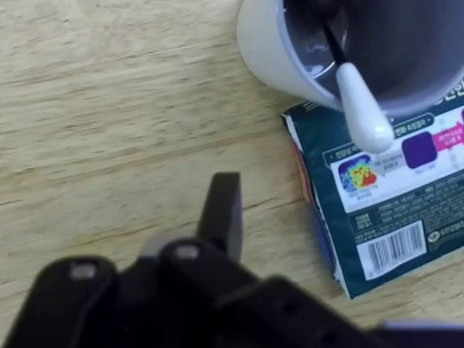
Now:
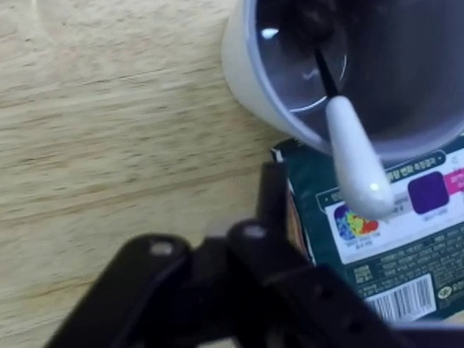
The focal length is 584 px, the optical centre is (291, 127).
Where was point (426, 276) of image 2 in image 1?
[417, 223]
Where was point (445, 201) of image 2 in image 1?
[434, 157]
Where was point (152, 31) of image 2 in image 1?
[175, 11]
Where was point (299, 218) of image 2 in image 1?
[307, 174]
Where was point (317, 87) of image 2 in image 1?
[327, 55]
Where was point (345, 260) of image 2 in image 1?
[347, 209]
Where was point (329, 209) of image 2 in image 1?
[333, 165]
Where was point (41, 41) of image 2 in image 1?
[78, 21]
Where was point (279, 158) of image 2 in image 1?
[289, 123]
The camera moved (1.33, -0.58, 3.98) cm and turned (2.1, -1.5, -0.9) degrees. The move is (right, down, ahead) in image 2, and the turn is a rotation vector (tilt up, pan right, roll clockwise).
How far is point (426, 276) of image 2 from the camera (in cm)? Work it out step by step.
Match in image 1: (417, 223)
Lens distortion: small
Without the rotation = (417, 223) rotated by (-2.1, 1.5, 0.9) degrees = (432, 248)
Shift in y = 248 - 276 = -28 px
Pixels from centre = 248 - 127 = 121 px
Depth = (focal length * move down - pixels from centre * move ahead) / shift = (584 * (-0.58) - 121 * 3.98) / (-28) = (-338.72 - 481.58) / (-28) = -820.3 / (-28) = 29.3 cm
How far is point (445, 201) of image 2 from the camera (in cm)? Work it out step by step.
Match in image 1: (434, 157)
Lens distortion: small
Without the rotation = (434, 157) rotated by (-2.1, 1.5, 0.9) degrees = (450, 181)
Shift in y = 181 - 201 = -20 px
Pixels from centre = 181 - 127 = 54 px
Depth = (focal length * move down - pixels from centre * move ahead) / shift = (584 * (-0.58) - 54 * 3.98) / (-20) = (-338.72 - 214.92) / (-20) = -553.64 / (-20) = 27.7 cm
